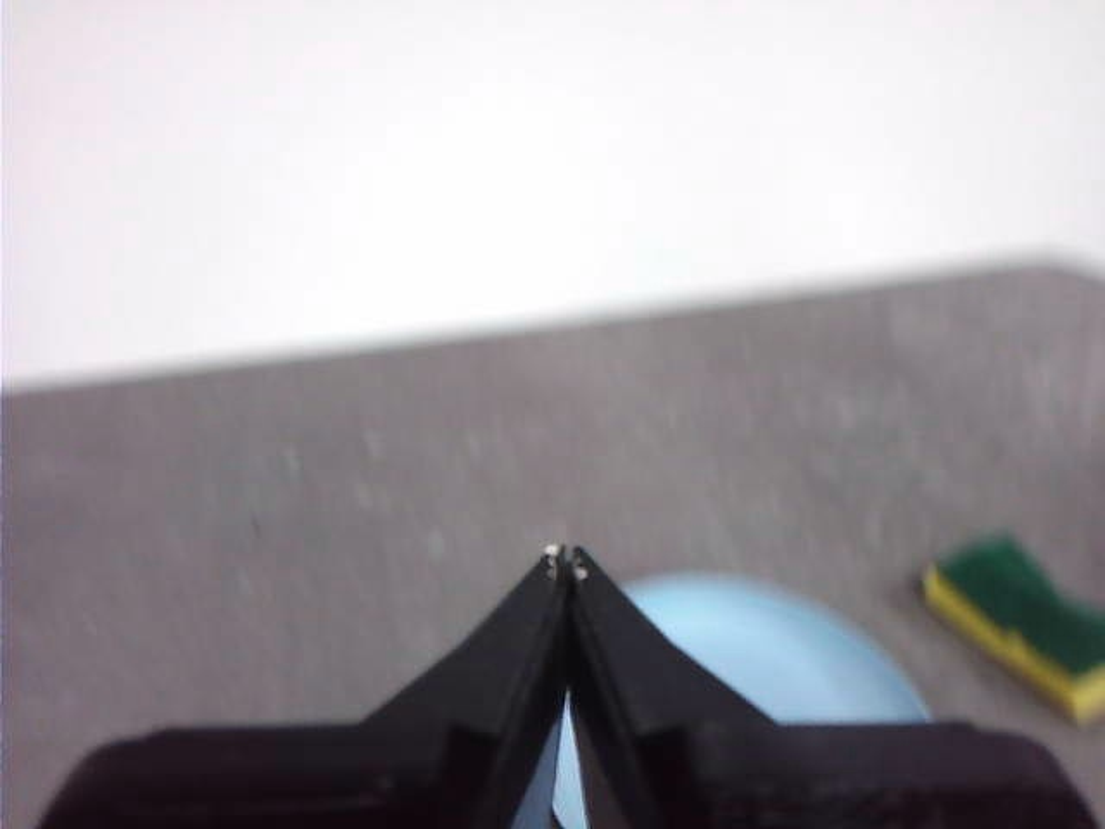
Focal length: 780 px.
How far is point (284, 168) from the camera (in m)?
0.699
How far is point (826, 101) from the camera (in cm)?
84.8
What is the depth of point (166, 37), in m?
0.622
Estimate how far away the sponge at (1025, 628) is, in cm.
45.1
